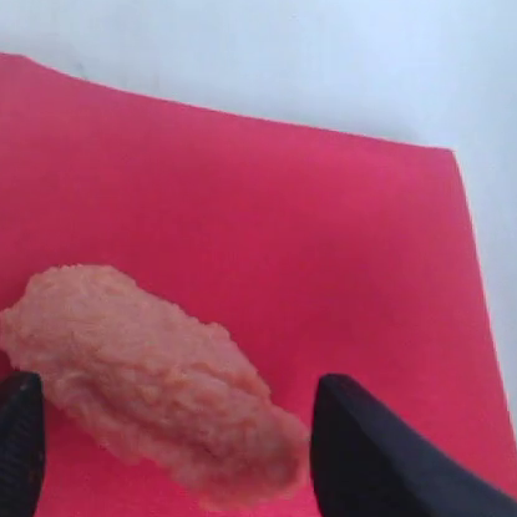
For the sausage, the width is 33 millimetres.
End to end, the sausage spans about 70 millimetres.
